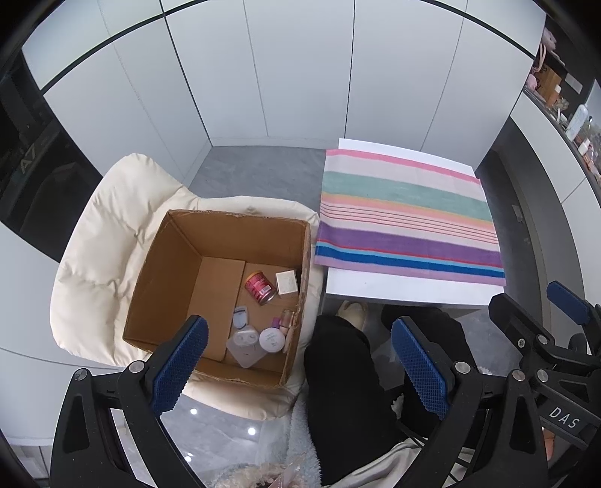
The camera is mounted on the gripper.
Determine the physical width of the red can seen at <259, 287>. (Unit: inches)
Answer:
2.9
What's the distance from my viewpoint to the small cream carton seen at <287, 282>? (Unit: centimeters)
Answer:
51.3
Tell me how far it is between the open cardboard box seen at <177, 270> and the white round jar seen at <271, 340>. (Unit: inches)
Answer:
10.5
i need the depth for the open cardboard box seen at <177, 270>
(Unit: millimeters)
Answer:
479
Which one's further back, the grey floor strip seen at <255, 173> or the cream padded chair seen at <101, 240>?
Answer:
grey floor strip
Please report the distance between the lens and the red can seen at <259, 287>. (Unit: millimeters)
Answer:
508
